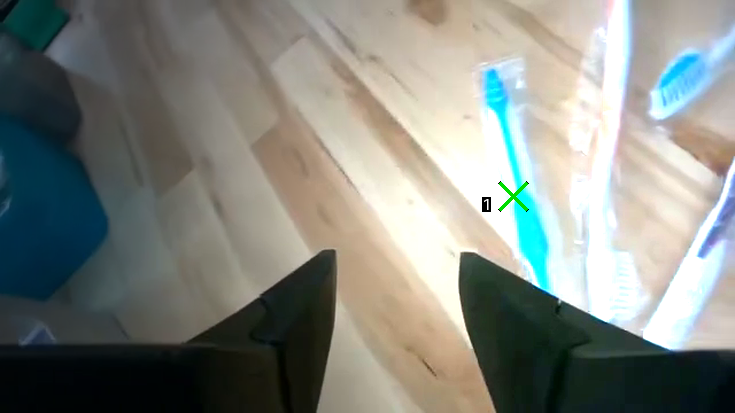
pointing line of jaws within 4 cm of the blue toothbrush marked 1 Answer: no
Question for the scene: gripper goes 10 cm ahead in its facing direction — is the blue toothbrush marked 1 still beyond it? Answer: no
